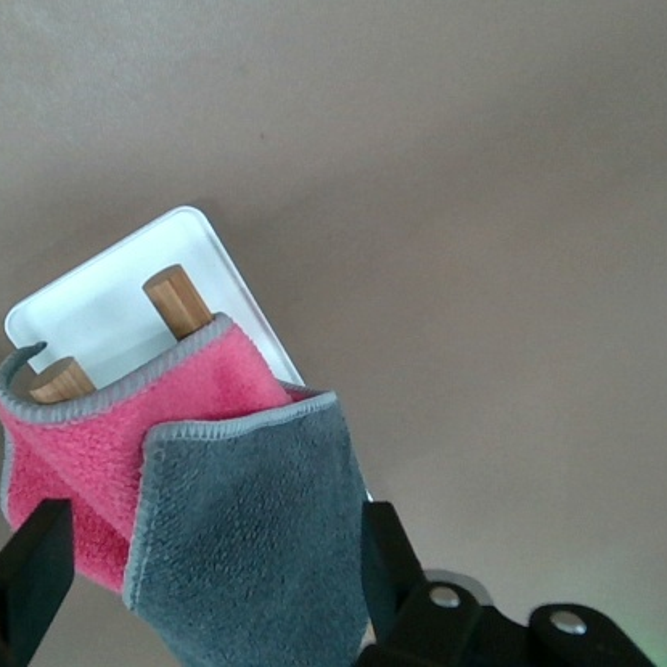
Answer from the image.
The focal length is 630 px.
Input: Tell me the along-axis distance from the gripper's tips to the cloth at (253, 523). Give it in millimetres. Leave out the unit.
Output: 28
